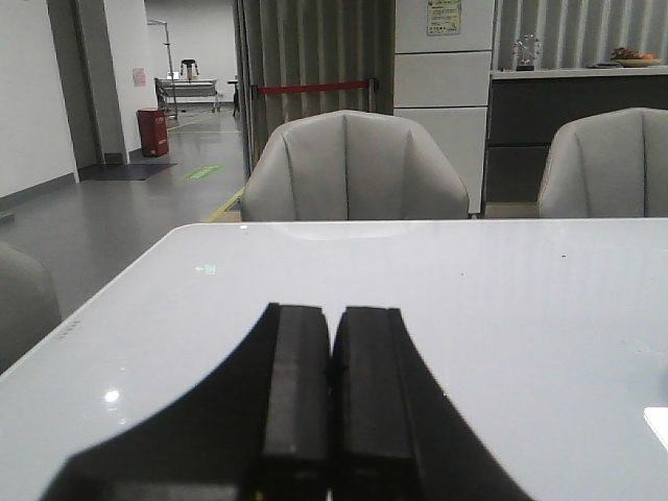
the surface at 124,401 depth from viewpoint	44.3 centimeters
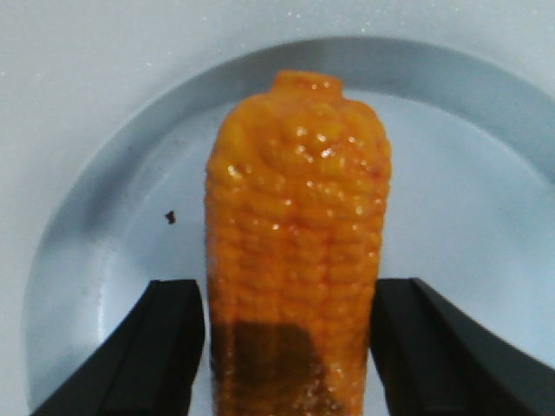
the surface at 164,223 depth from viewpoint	13.6 centimeters
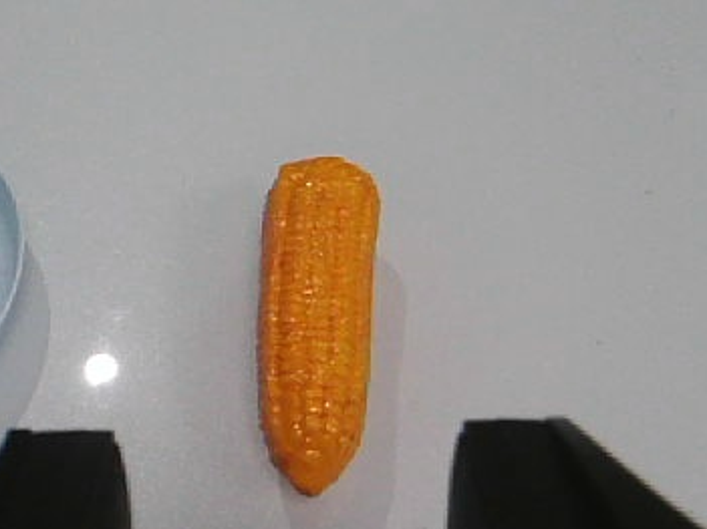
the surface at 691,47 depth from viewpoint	49.7 centimeters
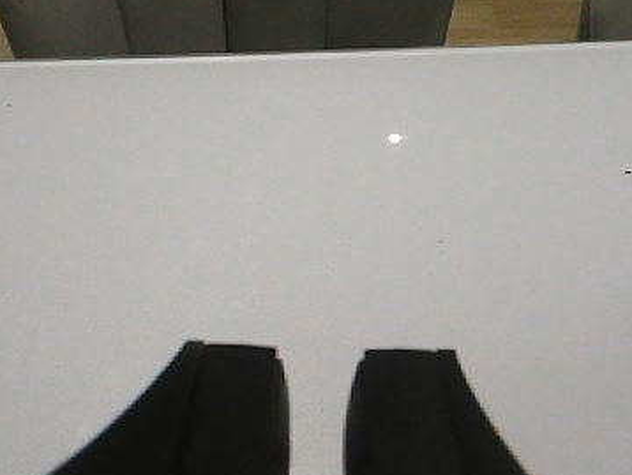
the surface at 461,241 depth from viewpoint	60.5 centimeters
